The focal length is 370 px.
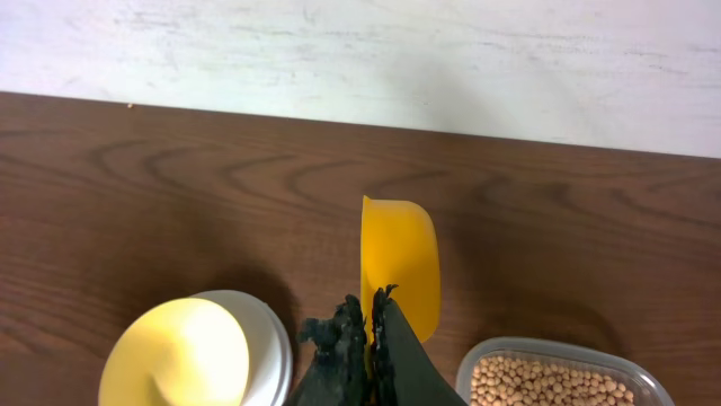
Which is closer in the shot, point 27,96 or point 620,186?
point 620,186

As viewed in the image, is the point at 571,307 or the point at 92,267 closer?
the point at 571,307

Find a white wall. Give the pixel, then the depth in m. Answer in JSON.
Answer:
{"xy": [361, 56], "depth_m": 0.423}

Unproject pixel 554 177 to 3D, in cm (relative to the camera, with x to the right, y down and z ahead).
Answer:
(25.3, -3.0, 46.5)

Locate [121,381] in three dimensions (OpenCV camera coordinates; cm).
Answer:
(-19.5, 15.0, 30.0)

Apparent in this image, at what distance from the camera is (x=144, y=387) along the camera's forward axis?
0.317m

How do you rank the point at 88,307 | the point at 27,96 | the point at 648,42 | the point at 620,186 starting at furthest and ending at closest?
the point at 27,96 > the point at 620,186 > the point at 88,307 > the point at 648,42

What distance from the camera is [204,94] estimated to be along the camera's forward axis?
51.7cm

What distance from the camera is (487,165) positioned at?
479mm

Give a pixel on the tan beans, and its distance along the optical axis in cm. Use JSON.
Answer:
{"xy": [552, 382], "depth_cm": 30.2}

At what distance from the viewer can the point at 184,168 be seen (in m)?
0.493

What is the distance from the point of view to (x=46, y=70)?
1.722 ft

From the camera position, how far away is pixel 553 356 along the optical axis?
30.3cm

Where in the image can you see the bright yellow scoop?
(398, 265)

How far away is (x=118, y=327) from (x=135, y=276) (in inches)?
2.22

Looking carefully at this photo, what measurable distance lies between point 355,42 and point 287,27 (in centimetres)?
7.7

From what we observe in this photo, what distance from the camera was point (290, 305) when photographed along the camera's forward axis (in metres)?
0.396

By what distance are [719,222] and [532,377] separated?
0.330 metres

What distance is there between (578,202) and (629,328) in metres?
0.150

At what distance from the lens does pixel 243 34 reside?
421 mm
